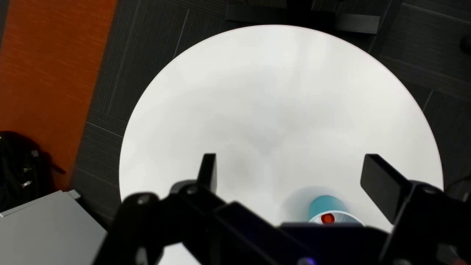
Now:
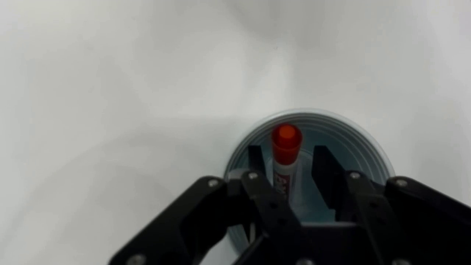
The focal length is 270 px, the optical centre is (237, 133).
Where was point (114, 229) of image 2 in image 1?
hidden
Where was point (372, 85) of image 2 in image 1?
[360, 157]
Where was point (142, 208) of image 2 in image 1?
hidden
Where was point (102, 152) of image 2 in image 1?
hidden
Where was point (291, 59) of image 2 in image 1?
[312, 147]
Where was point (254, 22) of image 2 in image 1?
[289, 130]
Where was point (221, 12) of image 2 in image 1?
[270, 126]
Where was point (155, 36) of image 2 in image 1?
[236, 144]
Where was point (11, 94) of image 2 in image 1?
[166, 181]
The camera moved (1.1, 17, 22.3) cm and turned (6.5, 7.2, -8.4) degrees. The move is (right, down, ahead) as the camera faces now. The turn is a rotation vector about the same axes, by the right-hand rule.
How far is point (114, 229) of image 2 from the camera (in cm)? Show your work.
In image 1: hidden, so can't triangulate
Depth by eye: about 27.5 cm
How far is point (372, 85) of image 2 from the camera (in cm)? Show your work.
In image 1: (360, 157)
Lens distortion: small
Without the rotation = (360, 157) rotated by (-6.5, -7.2, 8.4) degrees = (316, 201)
Disparity in y = 201 - 85 = 116 px
Pixels from centre = 201 - 133 = 68 px
Depth = (focal length * move down - pixels from centre * move ahead) / disparity = (270 * 17 - 68 * 22.3) / 116 = (4590 - 1516.4) / 116 = 3073.6 / 116 = 26.5 cm
